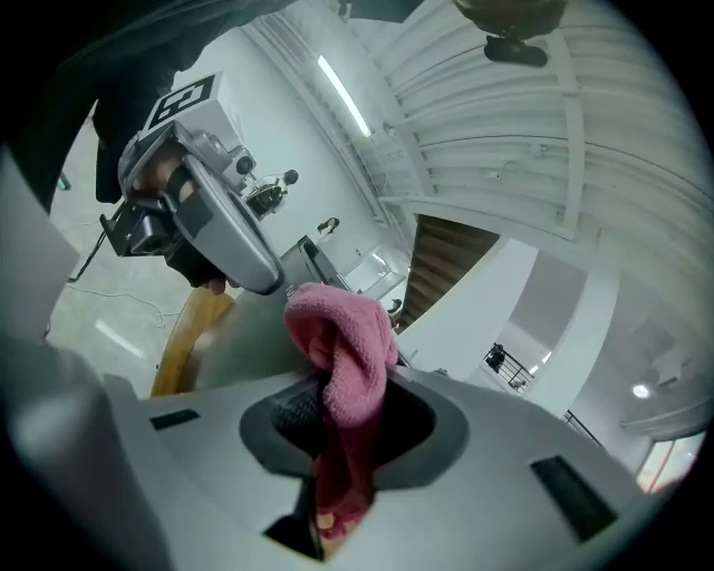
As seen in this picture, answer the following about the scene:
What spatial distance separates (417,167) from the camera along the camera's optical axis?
1.857m

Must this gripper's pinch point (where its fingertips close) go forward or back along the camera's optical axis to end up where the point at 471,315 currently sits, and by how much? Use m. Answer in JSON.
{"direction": "forward", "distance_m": 1.493}

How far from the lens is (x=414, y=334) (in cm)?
128.6

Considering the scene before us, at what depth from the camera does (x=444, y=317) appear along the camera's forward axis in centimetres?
133.9

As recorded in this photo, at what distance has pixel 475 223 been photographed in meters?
1.572

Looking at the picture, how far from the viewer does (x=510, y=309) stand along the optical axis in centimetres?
248.8

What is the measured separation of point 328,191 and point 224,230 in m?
3.493

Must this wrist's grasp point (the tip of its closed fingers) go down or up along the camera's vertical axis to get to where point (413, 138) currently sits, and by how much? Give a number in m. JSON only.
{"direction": "up", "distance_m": 1.831}

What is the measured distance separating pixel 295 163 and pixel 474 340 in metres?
4.220

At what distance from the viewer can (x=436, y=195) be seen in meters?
2.100

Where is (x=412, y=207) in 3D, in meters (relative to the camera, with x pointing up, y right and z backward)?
(1.176, 0.887, -2.430)

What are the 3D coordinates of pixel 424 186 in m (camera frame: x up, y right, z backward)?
(1.311, 0.938, -2.014)

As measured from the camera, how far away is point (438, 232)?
234.5 centimetres

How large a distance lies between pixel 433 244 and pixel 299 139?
2981 mm

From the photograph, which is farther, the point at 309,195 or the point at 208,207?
the point at 309,195

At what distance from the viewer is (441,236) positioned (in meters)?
2.359

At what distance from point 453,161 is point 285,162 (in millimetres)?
2678

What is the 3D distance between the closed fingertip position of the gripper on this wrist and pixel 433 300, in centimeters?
290.9

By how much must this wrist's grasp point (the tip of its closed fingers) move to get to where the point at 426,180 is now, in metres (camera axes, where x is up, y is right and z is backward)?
(1.446, 0.970, -1.863)

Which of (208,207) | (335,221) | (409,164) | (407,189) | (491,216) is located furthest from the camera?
(335,221)

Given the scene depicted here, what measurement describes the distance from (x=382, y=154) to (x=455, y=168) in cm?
133.0

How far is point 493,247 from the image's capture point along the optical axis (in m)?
1.339

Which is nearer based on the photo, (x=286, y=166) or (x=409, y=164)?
(x=409, y=164)

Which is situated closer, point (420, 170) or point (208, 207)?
point (208, 207)

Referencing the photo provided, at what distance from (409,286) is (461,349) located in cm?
150.3

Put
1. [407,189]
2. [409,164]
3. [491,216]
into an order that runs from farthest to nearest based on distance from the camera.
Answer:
[407,189] → [409,164] → [491,216]

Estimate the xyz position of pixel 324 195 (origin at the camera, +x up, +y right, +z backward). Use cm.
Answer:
(172.7, -61.3, -307.8)
